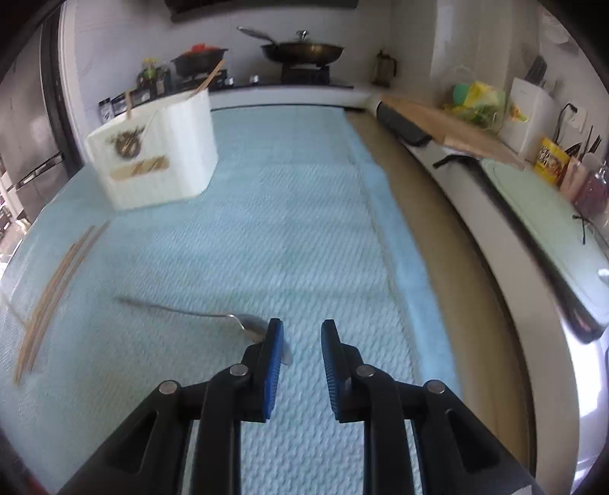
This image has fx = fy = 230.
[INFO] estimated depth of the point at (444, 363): 0.14 m
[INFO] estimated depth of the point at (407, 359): 0.15 m
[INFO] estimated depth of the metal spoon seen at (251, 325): 0.17 m
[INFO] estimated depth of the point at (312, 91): 0.54 m
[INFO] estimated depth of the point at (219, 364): 0.15 m
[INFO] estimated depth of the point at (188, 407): 0.06 m
